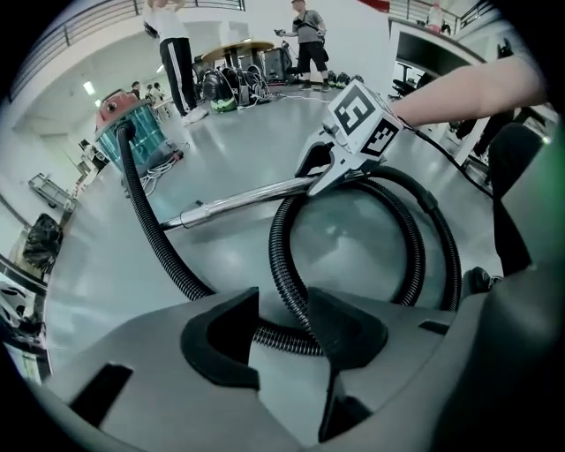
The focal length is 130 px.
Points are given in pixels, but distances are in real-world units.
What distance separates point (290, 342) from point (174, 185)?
583 mm

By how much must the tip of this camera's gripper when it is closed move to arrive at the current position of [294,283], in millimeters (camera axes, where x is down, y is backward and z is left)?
(37, -77, -10)

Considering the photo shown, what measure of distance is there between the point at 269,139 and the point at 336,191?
1.317ft

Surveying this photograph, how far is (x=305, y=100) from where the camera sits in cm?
110.1

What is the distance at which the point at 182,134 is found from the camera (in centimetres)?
80.8

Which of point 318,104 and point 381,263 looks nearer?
point 381,263

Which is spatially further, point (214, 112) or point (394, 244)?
point (214, 112)

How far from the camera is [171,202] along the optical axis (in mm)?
367

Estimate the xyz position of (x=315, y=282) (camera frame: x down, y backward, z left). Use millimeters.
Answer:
(104, -219, -59)

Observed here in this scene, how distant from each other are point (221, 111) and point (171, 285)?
1.493 meters

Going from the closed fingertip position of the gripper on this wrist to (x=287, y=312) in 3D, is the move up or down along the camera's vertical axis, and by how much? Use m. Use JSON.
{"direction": "down", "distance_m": 0.094}

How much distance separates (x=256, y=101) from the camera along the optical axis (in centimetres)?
103.9

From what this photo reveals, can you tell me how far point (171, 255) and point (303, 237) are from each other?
252mm

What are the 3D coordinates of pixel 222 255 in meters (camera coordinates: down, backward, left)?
(0.067, -0.257, 0.123)

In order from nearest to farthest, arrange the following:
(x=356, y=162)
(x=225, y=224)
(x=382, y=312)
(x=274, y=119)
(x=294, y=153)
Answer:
(x=382, y=312), (x=356, y=162), (x=225, y=224), (x=294, y=153), (x=274, y=119)

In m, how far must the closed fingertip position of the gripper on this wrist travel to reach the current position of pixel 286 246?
0.117

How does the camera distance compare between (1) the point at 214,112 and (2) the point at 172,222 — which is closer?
(2) the point at 172,222

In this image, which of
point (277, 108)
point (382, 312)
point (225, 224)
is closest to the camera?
point (382, 312)

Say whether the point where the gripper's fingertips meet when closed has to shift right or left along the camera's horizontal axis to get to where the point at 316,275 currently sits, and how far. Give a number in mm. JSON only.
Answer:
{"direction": "right", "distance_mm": 54}

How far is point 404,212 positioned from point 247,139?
2.190 feet

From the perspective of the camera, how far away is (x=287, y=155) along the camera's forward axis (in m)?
0.451

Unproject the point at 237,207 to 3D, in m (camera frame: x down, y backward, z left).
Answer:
(-0.031, -0.248, 0.086)

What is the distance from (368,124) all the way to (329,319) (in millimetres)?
192

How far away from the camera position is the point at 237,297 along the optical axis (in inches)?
2.80

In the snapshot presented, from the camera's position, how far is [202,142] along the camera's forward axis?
0.617 m

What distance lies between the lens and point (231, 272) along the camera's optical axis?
237 millimetres

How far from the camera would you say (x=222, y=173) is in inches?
16.52
